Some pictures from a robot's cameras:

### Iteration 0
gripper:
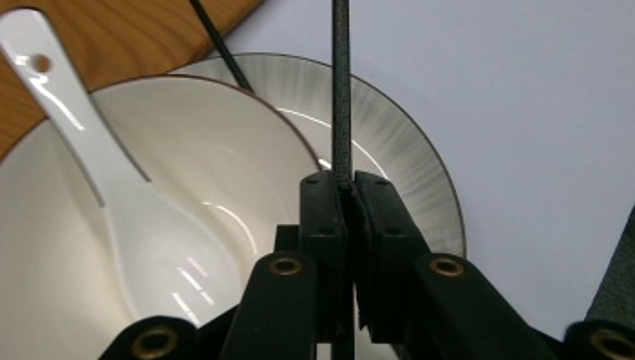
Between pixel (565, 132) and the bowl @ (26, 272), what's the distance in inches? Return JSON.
{"estimate_in": 10.5}


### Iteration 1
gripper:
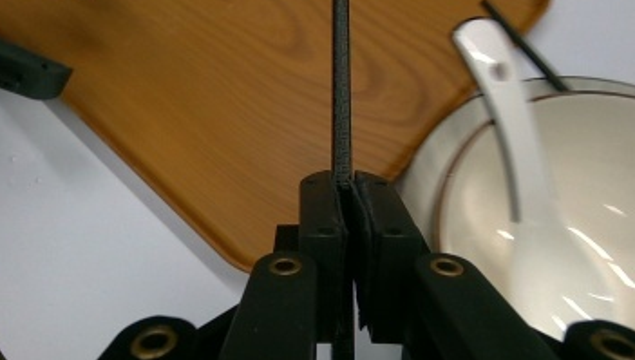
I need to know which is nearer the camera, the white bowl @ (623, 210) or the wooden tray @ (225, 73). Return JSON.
{"estimate": "white bowl"}

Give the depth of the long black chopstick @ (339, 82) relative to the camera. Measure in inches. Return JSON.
{"estimate_in": 4.2}

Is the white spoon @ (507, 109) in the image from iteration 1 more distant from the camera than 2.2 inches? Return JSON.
{"estimate": true}


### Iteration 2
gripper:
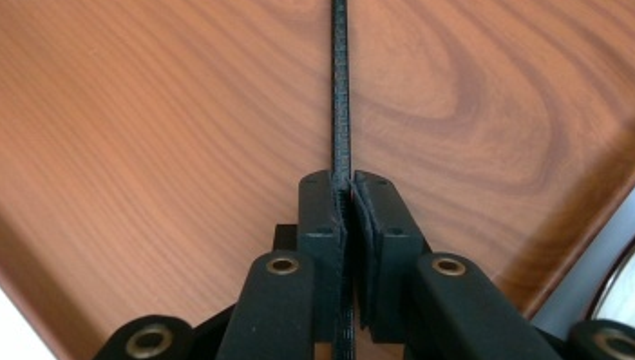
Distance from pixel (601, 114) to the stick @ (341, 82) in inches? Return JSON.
{"estimate_in": 3.2}

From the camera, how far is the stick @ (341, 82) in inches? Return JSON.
{"estimate_in": 4.8}

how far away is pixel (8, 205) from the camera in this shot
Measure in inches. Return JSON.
{"estimate_in": 4.4}

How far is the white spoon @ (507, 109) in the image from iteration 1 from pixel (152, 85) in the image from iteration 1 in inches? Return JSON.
{"estimate_in": 7.4}

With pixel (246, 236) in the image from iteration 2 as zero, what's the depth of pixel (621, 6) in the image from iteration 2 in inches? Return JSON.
{"estimate_in": 1.0}

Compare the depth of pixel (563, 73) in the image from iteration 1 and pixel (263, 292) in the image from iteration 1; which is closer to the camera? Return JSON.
{"estimate": "pixel (263, 292) in the image from iteration 1"}

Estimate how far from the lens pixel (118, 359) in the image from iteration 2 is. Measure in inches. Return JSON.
{"estimate_in": 2.1}

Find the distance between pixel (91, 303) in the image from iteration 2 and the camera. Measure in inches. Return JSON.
{"estimate_in": 4.1}

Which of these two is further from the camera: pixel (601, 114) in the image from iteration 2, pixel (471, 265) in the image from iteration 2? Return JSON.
{"estimate": "pixel (601, 114) in the image from iteration 2"}

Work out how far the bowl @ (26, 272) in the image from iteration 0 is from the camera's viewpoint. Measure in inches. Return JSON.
{"estimate_in": 5.0}

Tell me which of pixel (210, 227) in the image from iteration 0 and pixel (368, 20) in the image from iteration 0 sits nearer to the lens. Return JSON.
{"estimate": "pixel (210, 227) in the image from iteration 0"}

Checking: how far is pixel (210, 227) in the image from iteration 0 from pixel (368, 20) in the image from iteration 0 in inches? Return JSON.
{"estimate_in": 6.5}

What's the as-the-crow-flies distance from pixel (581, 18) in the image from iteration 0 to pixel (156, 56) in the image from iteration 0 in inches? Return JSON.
{"estimate_in": 10.7}

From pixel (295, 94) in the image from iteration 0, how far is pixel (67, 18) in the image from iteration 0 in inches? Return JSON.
{"estimate_in": 5.9}

